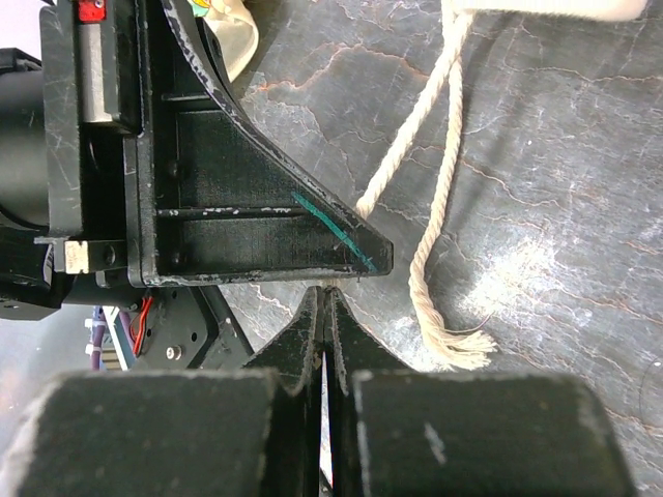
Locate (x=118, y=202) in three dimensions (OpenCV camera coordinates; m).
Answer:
(-0.068, -0.015, 0.130)

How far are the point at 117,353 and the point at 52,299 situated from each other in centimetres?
11.8

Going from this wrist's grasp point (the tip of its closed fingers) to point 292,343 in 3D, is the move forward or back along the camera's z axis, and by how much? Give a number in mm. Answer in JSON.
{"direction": "back", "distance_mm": 54}

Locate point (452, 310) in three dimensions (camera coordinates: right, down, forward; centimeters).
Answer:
(5.4, 2.7, 17.7)

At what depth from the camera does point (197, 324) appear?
268 mm

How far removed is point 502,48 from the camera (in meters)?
0.18

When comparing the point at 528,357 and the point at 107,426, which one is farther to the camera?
the point at 528,357

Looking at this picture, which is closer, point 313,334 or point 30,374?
point 313,334

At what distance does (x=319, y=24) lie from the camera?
26.0 cm

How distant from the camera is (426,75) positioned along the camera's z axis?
0.673 ft

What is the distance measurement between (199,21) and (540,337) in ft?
0.57

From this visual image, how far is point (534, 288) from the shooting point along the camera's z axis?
0.521 ft

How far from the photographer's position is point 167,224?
132mm

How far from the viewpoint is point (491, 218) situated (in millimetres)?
173

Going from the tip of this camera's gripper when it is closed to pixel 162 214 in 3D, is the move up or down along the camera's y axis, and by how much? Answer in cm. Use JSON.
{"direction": "up", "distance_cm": 2.9}

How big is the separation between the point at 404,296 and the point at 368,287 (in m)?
0.02

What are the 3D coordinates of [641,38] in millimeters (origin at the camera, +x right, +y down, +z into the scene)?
(117, -79, 150)

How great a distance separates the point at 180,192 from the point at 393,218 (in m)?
0.10

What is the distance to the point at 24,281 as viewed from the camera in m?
0.22

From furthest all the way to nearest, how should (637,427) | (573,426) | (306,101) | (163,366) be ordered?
(163,366)
(306,101)
(637,427)
(573,426)

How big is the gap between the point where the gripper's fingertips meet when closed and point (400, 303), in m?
0.06

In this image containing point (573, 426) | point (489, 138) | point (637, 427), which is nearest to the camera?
point (573, 426)

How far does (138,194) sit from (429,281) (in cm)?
12.6

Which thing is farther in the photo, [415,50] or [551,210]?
[415,50]

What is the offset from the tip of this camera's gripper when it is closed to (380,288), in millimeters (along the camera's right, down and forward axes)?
(27, 1, 51)

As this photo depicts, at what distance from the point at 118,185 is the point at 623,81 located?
18.6cm

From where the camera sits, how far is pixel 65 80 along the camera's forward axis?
115 mm
